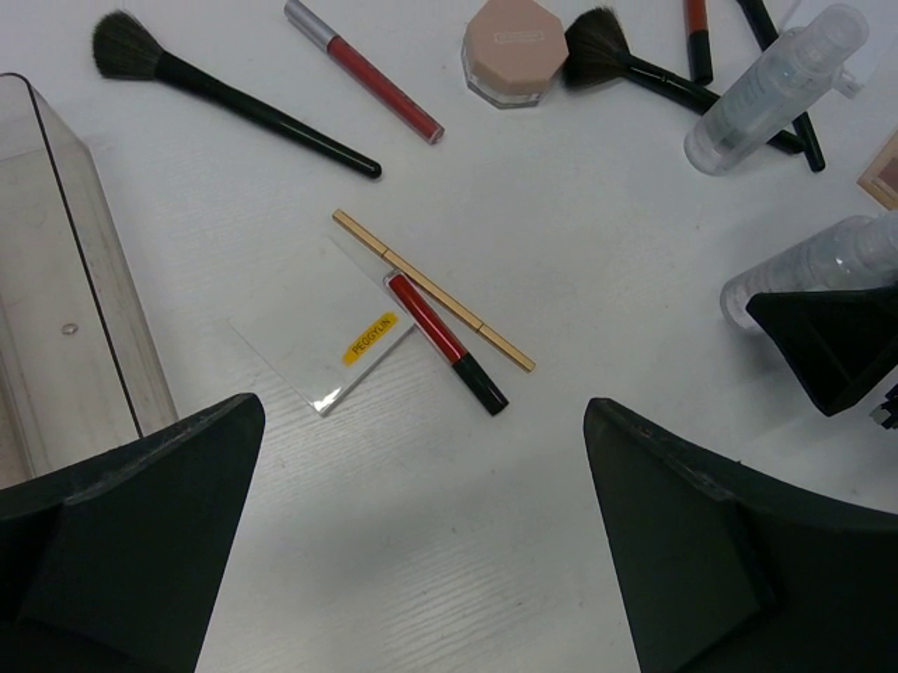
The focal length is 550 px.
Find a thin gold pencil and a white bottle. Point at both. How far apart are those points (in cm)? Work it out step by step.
Thin gold pencil: pixel (341, 218), depth ≈ 32.9 cm
White bottle: pixel (796, 70), depth ≈ 28.7 cm
Difference in the image plane ≈ 25.8 cm
Depth difference = 32.9 − 28.7 = 4.2 cm
Total distance = √(difference in the image plane² + depth difference²) = √(25.8² + 4.2²) = 26.1 cm
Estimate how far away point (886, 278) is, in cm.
26.0
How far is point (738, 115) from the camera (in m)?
0.33
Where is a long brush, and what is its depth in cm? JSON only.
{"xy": [129, 52], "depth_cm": 32.4}
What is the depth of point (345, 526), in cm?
29.9
